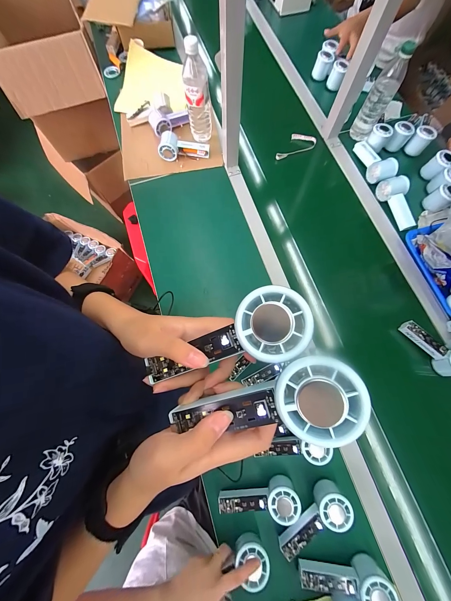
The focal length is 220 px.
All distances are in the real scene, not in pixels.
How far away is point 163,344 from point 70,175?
4.564 ft

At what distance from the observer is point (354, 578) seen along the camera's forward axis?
1.275 feet

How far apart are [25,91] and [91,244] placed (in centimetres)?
62.8

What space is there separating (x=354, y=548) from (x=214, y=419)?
0.531m

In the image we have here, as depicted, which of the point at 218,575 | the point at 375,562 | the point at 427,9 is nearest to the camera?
the point at 218,575

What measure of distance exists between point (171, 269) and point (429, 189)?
0.812 metres

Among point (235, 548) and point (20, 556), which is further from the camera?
point (235, 548)

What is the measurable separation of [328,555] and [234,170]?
0.940 metres

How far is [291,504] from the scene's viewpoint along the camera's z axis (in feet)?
1.322

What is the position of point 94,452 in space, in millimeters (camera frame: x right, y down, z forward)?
(-123, 143, 210)

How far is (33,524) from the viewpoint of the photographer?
0.533 ft

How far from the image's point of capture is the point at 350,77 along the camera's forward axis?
1.990ft

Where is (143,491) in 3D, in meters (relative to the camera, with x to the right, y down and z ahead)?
(-0.066, 0.156, 0.182)

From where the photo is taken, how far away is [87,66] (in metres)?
0.796

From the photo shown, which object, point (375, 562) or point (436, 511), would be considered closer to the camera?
point (375, 562)

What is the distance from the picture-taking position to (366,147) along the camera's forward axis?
67.9 cm

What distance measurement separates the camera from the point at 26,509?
6.07 inches

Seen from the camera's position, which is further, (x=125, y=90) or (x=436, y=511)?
(x=125, y=90)

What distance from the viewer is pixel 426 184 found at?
674 millimetres

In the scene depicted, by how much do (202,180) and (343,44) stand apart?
2.297ft

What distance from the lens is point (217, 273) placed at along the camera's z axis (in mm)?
721

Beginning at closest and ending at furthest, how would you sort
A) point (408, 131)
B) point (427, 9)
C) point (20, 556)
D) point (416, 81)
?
point (20, 556)
point (408, 131)
point (427, 9)
point (416, 81)

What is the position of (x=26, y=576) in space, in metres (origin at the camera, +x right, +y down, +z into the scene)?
(-0.144, 0.200, 0.162)
